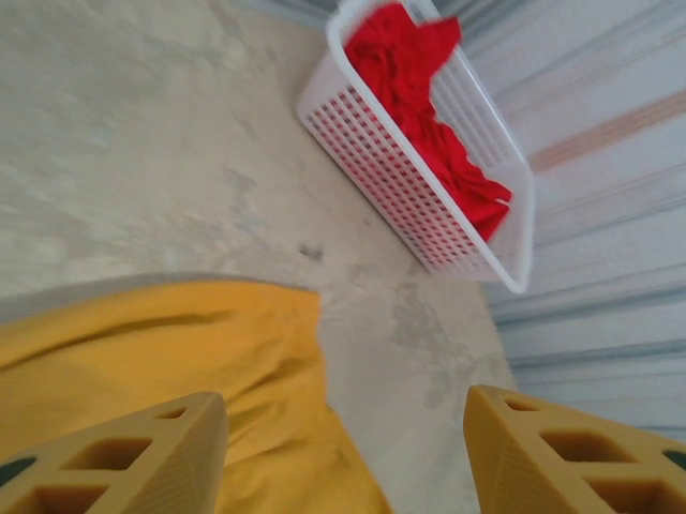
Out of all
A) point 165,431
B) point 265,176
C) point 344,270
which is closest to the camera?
point 165,431

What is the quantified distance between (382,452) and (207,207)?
0.274m

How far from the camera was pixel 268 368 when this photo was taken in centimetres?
31.4

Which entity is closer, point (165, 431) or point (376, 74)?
point (165, 431)

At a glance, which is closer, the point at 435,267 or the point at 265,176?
the point at 265,176

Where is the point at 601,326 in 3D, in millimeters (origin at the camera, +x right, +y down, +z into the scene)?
(378, 103, 595)

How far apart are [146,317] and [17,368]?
7.0cm

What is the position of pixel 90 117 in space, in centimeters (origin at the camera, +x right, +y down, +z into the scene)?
(-17.3, -9.6, 28.8)

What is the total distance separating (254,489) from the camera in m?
0.279

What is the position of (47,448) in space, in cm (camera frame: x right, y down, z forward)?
(-4.8, 3.2, 6.8)

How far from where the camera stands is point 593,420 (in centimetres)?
7.3

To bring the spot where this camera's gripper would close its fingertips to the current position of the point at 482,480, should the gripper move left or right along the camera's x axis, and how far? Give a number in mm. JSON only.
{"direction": "right", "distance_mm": 29}

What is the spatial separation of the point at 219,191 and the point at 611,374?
0.597m

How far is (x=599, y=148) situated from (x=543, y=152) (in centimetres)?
7.1

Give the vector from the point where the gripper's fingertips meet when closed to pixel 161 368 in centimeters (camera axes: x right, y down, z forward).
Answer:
(-11.0, 3.7, 16.3)

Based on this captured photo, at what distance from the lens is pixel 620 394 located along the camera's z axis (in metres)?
0.594

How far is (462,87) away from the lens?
56.3cm

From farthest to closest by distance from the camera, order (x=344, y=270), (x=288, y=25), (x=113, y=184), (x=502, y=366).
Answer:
(x=502, y=366)
(x=288, y=25)
(x=344, y=270)
(x=113, y=184)

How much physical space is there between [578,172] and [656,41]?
17.3cm

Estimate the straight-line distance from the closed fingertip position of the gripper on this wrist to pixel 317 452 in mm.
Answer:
266

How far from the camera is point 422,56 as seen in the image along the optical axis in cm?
51.6

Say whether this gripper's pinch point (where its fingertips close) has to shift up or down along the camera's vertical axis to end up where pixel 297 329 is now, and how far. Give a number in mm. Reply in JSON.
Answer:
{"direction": "down", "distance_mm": 29}

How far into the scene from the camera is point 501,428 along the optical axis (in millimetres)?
74

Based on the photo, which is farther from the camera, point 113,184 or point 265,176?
point 265,176

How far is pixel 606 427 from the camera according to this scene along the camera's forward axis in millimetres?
70

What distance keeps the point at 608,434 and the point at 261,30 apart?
18.68 inches

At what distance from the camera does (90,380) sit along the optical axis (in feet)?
0.748
